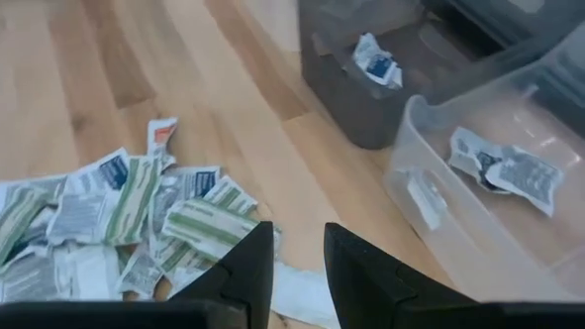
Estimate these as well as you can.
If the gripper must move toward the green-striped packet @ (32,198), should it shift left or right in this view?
Left
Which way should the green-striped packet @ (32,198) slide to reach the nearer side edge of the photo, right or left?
Left
